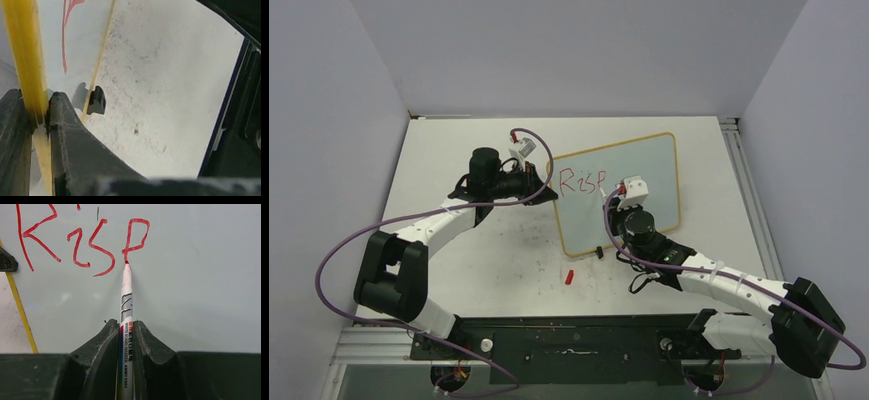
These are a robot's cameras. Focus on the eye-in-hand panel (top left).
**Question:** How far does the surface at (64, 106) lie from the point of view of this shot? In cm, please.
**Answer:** roughly 12.1 cm

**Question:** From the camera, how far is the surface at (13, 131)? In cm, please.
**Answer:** roughly 10.0 cm

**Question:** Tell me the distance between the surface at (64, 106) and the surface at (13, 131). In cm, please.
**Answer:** roughly 2.3 cm

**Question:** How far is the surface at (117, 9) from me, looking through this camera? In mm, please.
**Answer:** roughly 421 mm

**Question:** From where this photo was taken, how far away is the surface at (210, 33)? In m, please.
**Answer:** roughly 0.538 m

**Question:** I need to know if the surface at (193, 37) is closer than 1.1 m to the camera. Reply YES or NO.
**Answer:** YES

